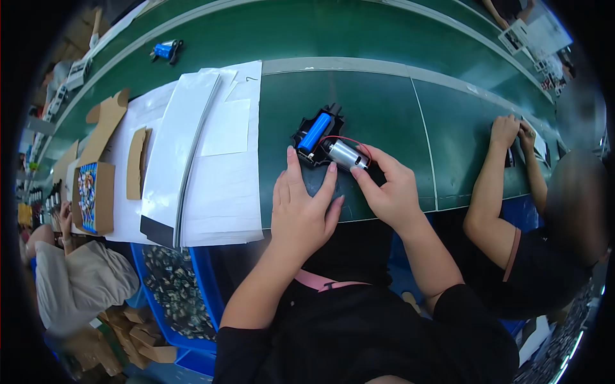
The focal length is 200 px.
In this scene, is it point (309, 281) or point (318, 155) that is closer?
point (318, 155)

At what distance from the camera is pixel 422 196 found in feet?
1.111

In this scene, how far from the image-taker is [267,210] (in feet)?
1.052

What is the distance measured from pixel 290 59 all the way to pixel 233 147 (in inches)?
8.60

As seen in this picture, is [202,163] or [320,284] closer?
[202,163]

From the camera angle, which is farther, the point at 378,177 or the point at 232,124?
the point at 232,124

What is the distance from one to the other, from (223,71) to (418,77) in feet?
1.414

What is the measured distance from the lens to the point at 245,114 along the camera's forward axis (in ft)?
1.040

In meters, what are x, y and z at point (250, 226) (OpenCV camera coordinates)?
(-0.111, 0.043, 0.317)

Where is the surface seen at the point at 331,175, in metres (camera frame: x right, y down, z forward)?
(0.023, -0.039, 0.298)

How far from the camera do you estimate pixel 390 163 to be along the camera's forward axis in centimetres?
25.5

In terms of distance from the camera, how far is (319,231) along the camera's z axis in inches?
11.35

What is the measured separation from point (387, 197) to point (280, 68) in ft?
1.041

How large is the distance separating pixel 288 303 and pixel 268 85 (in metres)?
0.449

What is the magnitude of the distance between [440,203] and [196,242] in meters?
0.480

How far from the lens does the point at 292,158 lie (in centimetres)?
27.8

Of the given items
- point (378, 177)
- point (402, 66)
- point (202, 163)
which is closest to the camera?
point (378, 177)

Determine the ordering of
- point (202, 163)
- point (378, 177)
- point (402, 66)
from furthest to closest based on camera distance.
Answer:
1. point (402, 66)
2. point (202, 163)
3. point (378, 177)

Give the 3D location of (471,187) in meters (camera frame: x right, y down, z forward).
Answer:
(0.357, -0.032, 0.349)

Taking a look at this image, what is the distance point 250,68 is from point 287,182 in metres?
0.262

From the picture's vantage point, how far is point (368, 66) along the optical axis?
1.100ft

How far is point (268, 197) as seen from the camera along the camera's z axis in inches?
12.62

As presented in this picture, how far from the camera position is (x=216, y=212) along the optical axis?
310mm
